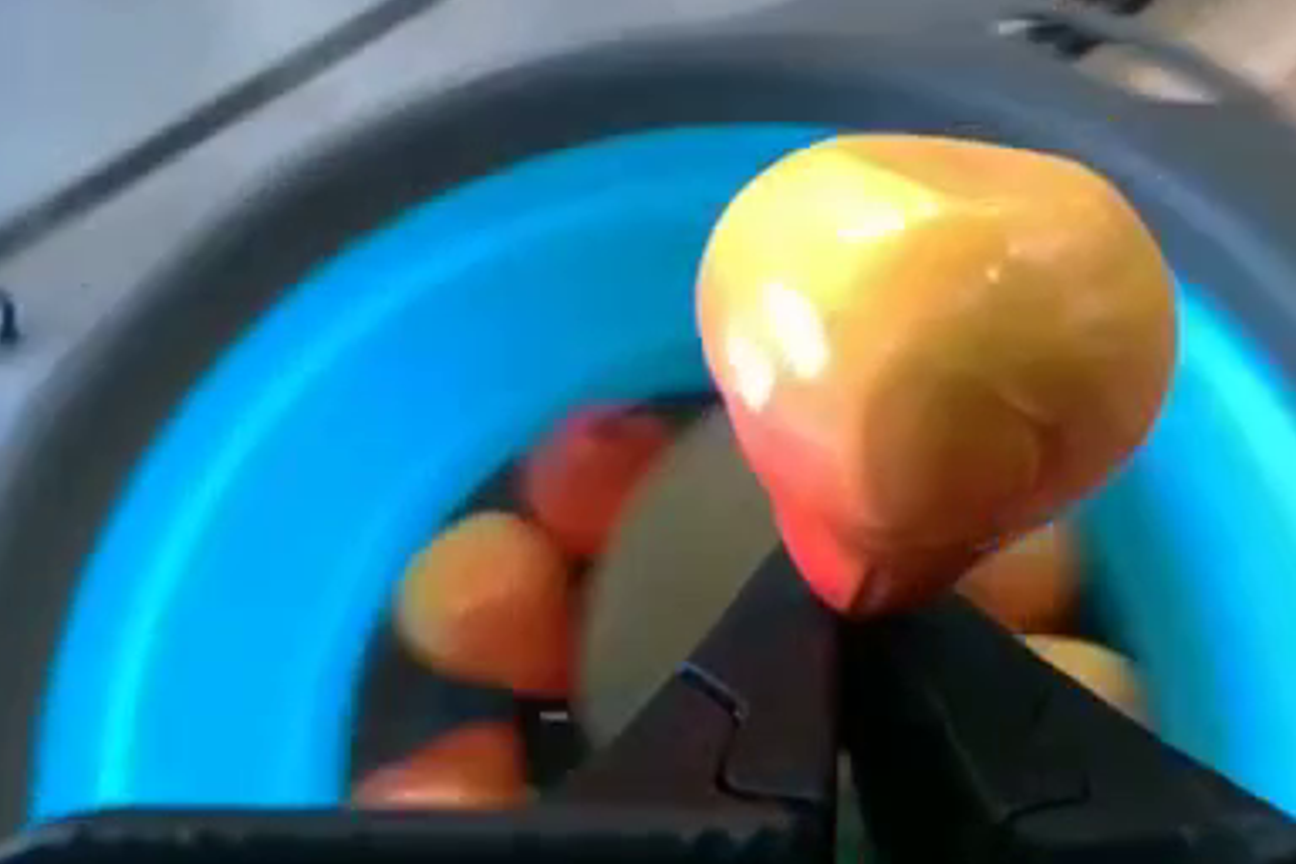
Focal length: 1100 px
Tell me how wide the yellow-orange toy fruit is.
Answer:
3.4 cm
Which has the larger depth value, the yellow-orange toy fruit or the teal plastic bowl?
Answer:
The teal plastic bowl
